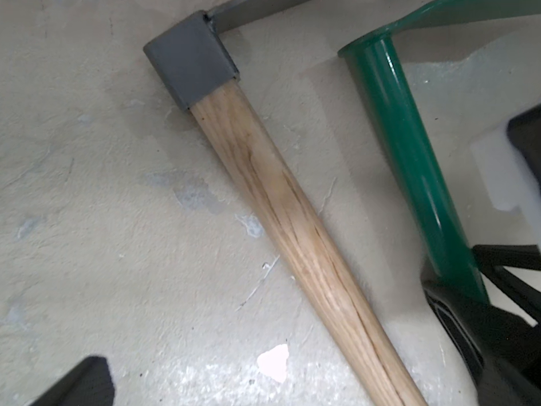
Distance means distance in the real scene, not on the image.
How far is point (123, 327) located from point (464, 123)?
0.208m

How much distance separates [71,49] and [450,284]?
211 mm

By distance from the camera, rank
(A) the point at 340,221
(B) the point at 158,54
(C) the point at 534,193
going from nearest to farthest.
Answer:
(C) the point at 534,193 < (B) the point at 158,54 < (A) the point at 340,221

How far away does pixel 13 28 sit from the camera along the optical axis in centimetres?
17.7

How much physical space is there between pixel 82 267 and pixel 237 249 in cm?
7.1

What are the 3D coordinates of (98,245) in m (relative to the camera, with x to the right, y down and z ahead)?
(-0.079, 0.017, 0.189)

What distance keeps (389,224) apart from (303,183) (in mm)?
54

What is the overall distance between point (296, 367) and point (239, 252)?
6.5 cm

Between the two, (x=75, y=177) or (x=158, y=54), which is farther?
(x=75, y=177)

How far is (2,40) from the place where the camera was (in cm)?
17.6

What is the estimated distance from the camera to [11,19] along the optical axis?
0.578ft

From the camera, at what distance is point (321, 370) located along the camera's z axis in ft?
0.694

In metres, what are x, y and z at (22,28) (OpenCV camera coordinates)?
(-0.112, -0.075, 0.177)

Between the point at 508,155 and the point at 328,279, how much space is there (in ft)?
0.312

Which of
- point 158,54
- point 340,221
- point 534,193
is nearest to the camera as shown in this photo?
point 534,193

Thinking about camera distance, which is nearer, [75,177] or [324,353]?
[75,177]

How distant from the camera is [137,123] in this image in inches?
7.39

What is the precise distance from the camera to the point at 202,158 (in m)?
0.194

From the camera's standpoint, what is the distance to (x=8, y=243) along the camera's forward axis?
183mm

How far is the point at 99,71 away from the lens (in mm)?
183

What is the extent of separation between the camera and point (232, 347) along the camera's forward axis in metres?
0.203

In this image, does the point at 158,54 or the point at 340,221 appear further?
the point at 340,221

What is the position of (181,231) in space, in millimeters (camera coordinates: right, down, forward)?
(-43, 12, 195)
